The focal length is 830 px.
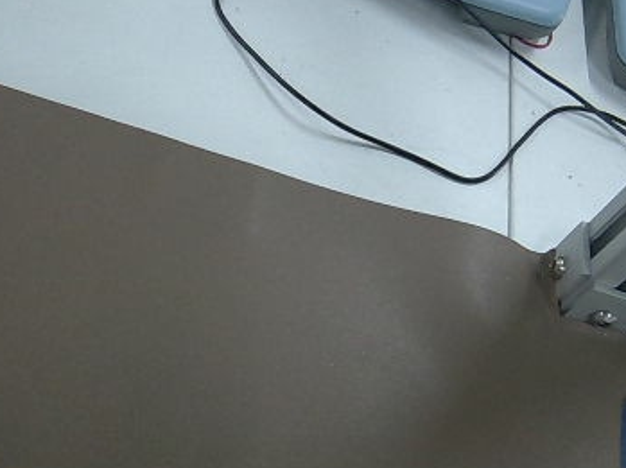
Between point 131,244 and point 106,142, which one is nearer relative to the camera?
point 131,244

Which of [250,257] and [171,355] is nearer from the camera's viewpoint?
[171,355]

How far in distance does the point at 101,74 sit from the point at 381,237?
0.227 metres

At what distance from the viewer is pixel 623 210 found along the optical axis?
31.2 cm

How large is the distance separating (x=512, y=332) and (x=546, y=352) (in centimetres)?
1.5

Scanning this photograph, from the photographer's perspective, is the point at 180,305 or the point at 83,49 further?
the point at 83,49

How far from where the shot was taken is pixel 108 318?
272 millimetres

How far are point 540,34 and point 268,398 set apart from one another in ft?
1.363

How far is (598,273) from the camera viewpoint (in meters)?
0.313

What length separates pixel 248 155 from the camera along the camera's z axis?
47.3 cm

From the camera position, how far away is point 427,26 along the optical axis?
0.586 metres

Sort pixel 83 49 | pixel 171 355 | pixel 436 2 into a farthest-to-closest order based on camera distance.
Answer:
pixel 436 2
pixel 83 49
pixel 171 355

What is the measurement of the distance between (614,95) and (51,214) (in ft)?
1.471

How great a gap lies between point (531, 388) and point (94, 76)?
0.299 meters

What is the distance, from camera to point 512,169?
0.530 m

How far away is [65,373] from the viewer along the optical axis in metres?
0.257

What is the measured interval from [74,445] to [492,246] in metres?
0.182

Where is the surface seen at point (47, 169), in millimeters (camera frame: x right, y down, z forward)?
(-95, -23, 298)

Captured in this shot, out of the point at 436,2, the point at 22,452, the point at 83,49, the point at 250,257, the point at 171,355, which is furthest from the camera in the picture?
the point at 436,2

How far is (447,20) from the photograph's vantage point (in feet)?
1.957

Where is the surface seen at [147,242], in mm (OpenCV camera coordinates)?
(-58, 3, 293)

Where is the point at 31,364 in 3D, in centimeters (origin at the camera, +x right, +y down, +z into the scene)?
(-8.7, 4.1, 25.5)

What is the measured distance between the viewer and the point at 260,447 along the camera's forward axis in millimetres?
263
